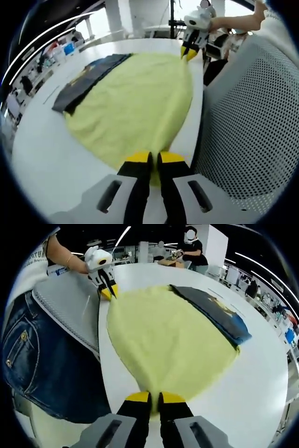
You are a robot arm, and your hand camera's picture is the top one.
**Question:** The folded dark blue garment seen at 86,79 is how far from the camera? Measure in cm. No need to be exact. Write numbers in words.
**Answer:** twenty-six centimetres

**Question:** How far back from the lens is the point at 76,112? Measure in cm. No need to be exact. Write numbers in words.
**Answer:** seventeen centimetres

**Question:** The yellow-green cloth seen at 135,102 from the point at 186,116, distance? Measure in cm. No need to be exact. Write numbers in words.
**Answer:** nine centimetres

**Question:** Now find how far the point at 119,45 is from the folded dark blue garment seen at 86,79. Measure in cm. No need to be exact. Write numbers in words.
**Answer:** forty-four centimetres

